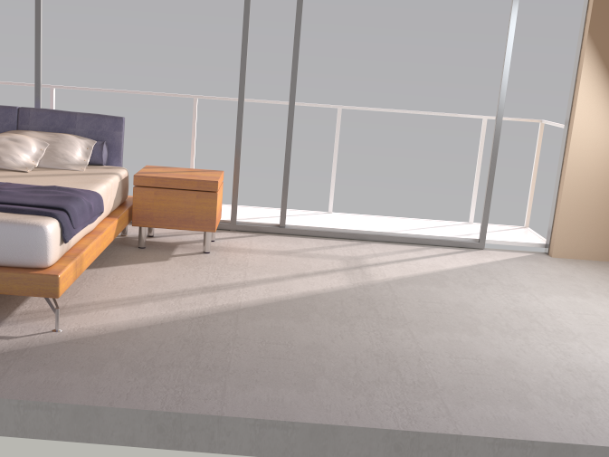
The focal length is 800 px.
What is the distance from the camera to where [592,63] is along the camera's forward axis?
6.58 meters

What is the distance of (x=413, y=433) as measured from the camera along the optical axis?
336 cm

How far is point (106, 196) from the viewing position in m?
5.37

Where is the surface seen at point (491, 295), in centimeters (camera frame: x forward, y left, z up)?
(556, -127, -46)

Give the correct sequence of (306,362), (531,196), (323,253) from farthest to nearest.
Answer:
(531,196) → (323,253) → (306,362)

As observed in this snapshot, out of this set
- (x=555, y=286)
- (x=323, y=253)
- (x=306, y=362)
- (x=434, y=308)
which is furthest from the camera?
(x=323, y=253)

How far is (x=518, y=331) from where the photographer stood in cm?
482

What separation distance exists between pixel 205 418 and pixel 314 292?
2.02m

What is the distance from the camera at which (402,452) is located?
11.1 ft

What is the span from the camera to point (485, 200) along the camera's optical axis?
22.6 ft

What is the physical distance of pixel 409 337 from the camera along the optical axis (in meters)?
4.54

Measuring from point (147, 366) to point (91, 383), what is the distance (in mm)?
328

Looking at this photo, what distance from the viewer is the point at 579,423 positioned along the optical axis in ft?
11.8

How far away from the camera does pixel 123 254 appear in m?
5.79

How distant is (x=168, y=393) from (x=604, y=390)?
213 centimetres

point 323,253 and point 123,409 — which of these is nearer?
point 123,409

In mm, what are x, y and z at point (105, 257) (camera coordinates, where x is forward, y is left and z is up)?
(5675, 1427, -207)

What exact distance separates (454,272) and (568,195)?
141 centimetres

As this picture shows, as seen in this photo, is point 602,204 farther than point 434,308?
Yes

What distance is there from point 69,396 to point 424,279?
3119 mm

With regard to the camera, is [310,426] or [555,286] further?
[555,286]

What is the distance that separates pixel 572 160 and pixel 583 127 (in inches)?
11.0

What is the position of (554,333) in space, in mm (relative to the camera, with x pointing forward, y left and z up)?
(4840, -1475, -623)
